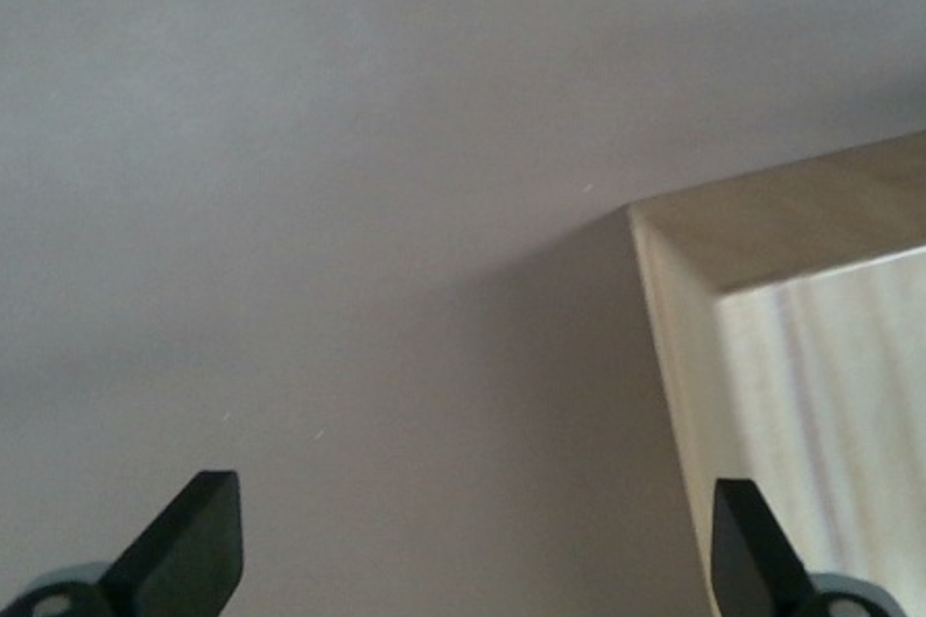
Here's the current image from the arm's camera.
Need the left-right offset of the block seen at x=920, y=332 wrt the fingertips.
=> 18.3 cm right
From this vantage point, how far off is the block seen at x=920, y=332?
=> 35.2 cm
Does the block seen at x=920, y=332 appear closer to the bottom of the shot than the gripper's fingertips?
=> no
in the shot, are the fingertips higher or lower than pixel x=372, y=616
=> higher
